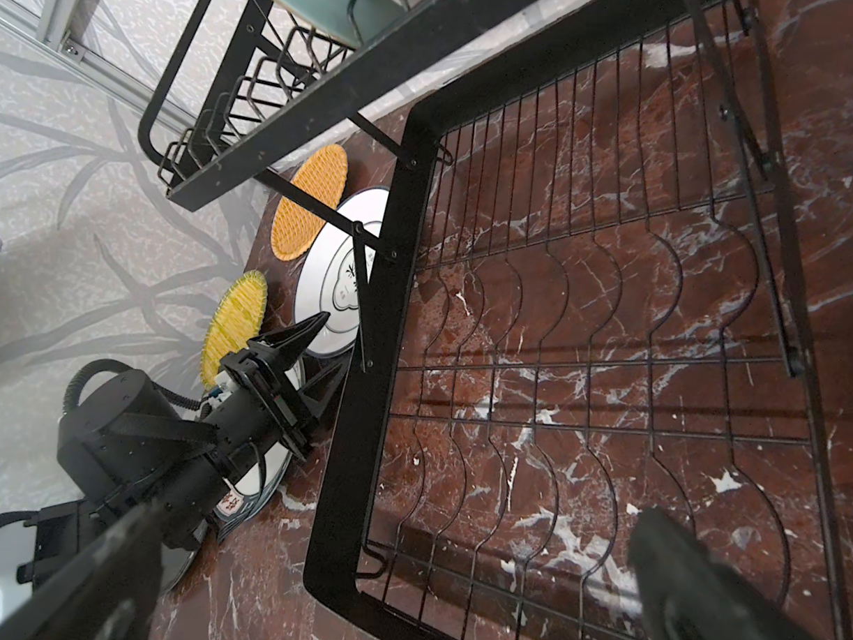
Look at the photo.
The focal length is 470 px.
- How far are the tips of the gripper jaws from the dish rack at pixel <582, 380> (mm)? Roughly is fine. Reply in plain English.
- Around 261 mm to the dish rack at pixel <582, 380>.
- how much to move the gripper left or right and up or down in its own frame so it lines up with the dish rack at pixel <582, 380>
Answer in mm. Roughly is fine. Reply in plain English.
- The alignment correction needed for the dish rack at pixel <582, 380> in the end effector's frame is 127 mm right and 125 mm down.
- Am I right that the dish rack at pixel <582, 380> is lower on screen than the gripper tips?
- No.
